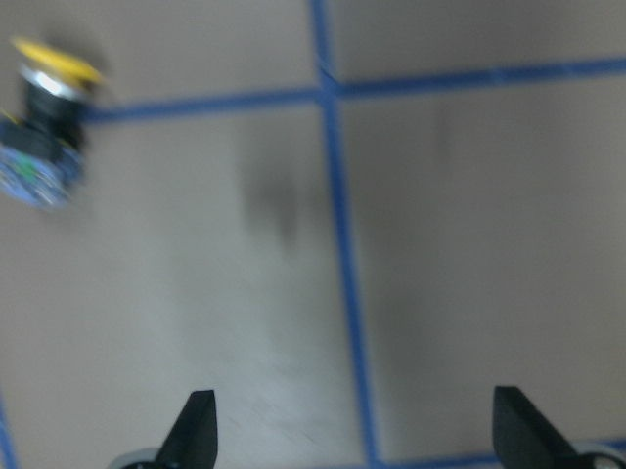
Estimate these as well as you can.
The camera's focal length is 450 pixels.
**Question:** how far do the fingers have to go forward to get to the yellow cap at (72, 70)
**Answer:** Roughly 0.09 metres.

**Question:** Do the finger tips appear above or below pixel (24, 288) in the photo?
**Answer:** The finger tips appear below pixel (24, 288) in the photo.

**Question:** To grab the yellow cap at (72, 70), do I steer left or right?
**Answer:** I'm going with left.

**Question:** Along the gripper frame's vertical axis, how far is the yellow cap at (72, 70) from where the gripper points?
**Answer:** The gripper should go 0.13 metres up.

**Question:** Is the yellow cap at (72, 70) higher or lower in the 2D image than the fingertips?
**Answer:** The yellow cap at (72, 70) is higher in the 2D image.

